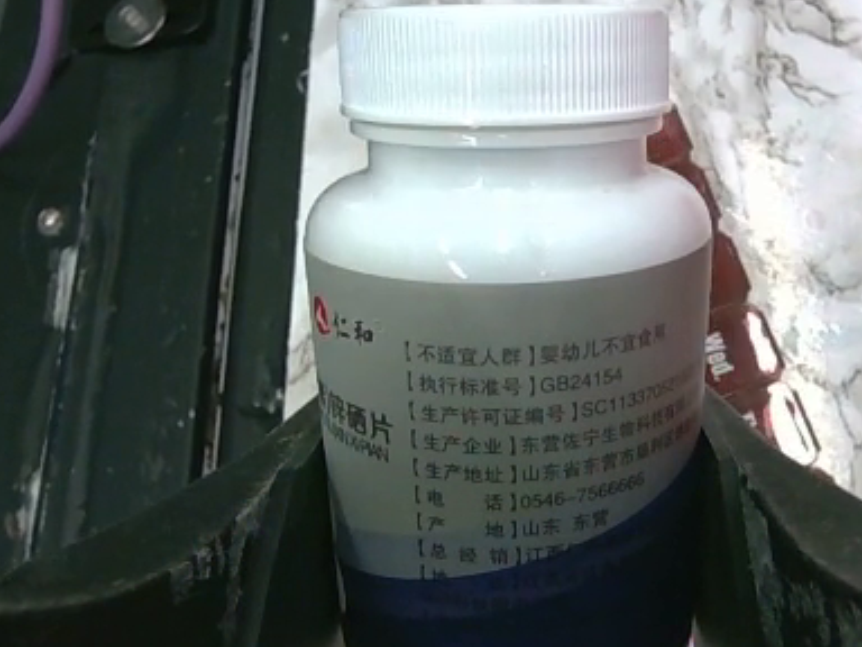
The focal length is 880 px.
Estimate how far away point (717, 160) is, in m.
0.338
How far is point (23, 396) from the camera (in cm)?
35.2
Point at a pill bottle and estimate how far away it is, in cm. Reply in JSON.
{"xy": [510, 272], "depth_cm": 8.8}
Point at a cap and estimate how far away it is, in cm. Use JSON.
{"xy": [414, 64], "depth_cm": 8.9}
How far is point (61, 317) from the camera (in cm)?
36.1
